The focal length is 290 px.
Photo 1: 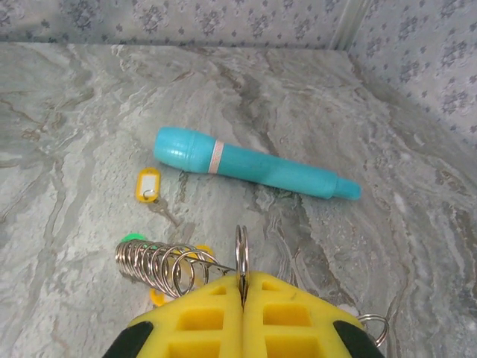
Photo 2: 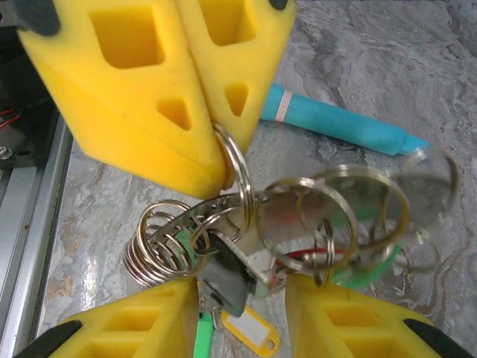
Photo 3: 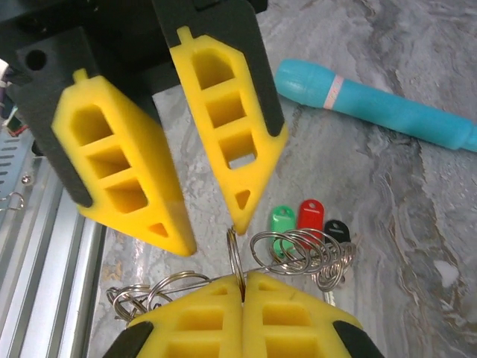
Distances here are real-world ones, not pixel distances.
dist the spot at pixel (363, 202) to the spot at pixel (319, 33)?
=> About 10.3 inches.
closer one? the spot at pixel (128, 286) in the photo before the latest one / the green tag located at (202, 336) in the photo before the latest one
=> The green tag located at (202, 336) in the photo before the latest one, by the look of it.
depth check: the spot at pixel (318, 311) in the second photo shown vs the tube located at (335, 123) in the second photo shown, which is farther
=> Farther: the tube located at (335, 123) in the second photo shown
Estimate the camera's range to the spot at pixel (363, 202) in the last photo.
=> Estimated at 10.8 inches.
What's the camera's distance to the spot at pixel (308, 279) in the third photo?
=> 9.5 inches, roughly.
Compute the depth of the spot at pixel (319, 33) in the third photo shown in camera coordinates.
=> Its depth is about 16.0 inches.
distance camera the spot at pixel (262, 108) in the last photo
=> Somewhere near 3.4 inches.
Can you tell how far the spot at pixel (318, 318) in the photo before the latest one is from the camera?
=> 2.5 inches or so.
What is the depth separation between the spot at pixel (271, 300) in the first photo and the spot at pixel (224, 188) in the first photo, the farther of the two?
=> 9.8 inches.
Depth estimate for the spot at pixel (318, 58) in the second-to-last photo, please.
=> Depth: 17.6 inches.
